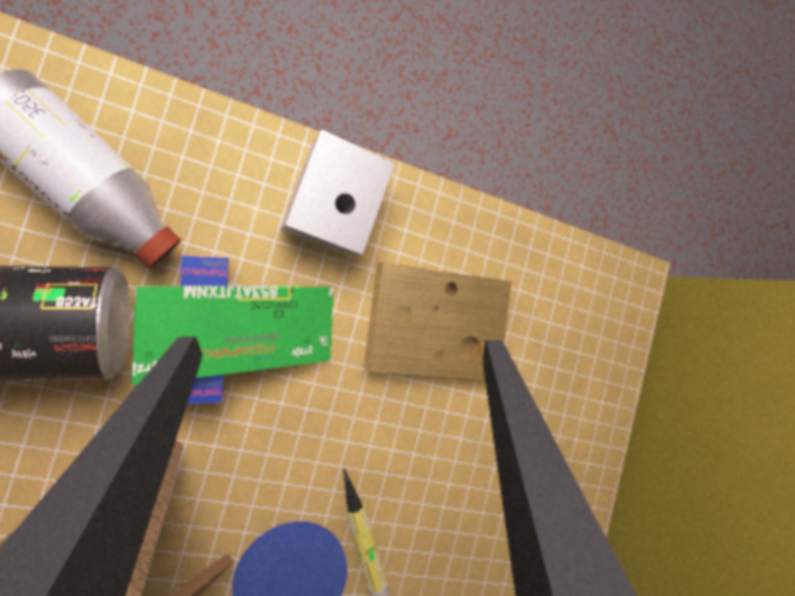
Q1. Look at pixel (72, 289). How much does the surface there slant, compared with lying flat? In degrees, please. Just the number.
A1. 40

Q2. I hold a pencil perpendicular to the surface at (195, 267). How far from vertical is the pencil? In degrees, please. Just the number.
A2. 0

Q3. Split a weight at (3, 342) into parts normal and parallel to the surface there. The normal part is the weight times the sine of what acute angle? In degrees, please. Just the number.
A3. 80

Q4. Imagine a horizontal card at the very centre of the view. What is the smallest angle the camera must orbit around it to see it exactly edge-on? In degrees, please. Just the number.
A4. 71

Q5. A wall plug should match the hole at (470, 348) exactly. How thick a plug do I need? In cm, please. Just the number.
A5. 2

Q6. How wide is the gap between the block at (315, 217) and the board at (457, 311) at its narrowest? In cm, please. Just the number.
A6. 3

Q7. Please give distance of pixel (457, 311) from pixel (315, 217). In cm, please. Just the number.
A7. 16

